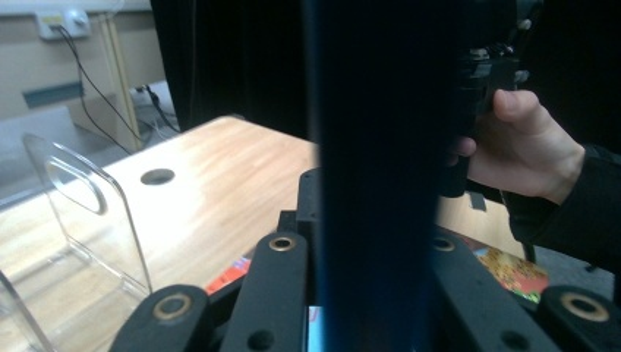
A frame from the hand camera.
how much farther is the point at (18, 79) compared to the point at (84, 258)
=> Around 81.2cm deeper.
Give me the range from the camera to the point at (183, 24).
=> That's 133.3cm.
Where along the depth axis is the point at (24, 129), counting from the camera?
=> About 171.8cm from the camera.
